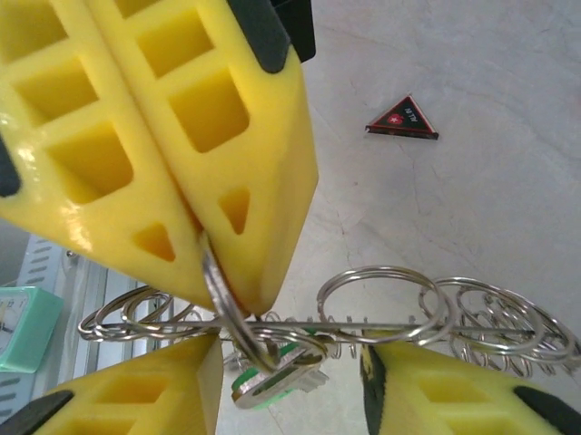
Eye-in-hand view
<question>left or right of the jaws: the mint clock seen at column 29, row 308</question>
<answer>That's left.</answer>
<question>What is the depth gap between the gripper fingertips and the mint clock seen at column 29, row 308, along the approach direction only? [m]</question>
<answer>About 0.144 m, forward only.</answer>
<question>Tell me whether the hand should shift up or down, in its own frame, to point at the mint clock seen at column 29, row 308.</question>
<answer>Shift down.</answer>
